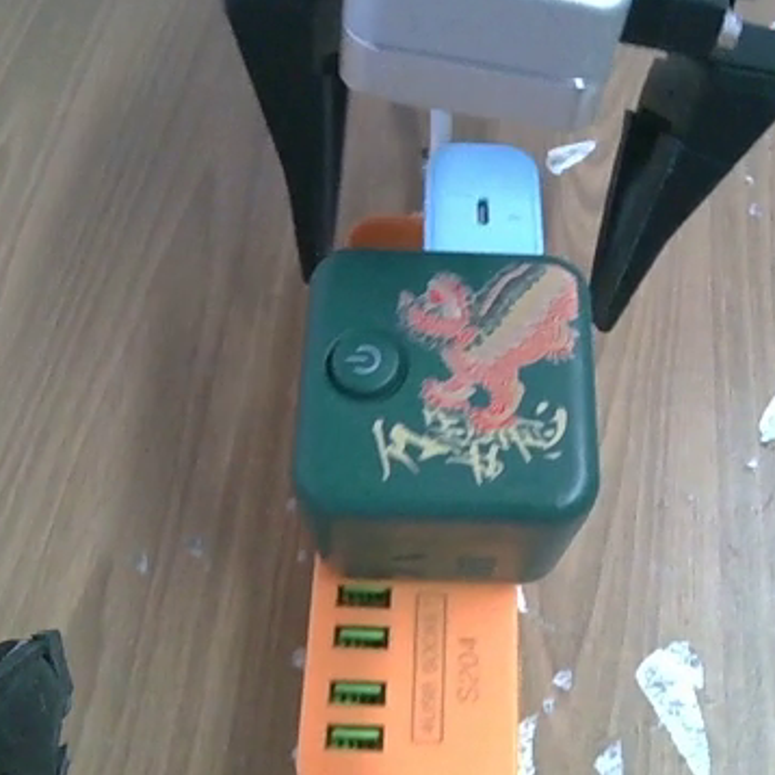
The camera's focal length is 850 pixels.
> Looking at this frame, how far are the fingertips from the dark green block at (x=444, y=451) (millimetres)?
61 millimetres.
